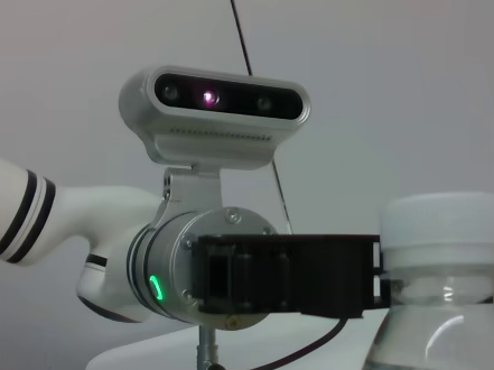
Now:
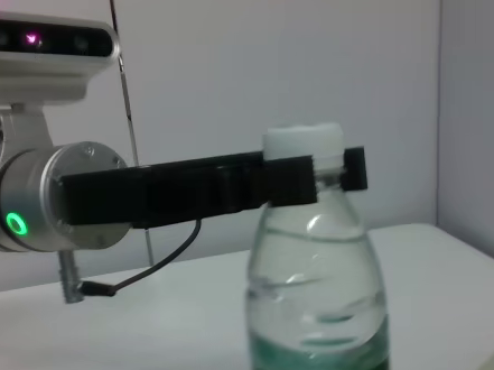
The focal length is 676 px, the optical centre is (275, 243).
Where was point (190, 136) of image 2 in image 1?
[331, 163]
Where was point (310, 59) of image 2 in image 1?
[448, 67]
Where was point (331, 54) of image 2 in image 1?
[470, 58]
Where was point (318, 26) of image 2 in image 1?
[453, 32]
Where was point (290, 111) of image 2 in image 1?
[432, 123]
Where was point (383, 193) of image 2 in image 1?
out of view
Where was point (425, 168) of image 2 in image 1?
out of view
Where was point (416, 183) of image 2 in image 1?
out of view
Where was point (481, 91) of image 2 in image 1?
out of view
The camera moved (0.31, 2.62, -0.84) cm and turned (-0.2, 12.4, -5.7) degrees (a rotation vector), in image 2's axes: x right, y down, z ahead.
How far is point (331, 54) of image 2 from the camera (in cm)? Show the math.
Match in image 1: (470, 58)
Lens distortion: small
With the camera's turn undone = (470, 58) rotated by (0.2, -12.4, 5.7) degrees = (336, 75)
Shift in y = 75 − 54 = 21 px
Pixels from centre = 75 − 243 = -168 px
Depth = (focal length × move down − pixels from centre × move ahead) / shift = (676 × 2.62 − (-168) × (-0.84)) / 21 = (1771.12 − 141.12) / 21 = 1630 / 21 = 77.6 cm
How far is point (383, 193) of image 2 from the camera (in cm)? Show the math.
Match in image 1: out of view, so can't triangulate
Estimated depth ≈ 85.0 cm
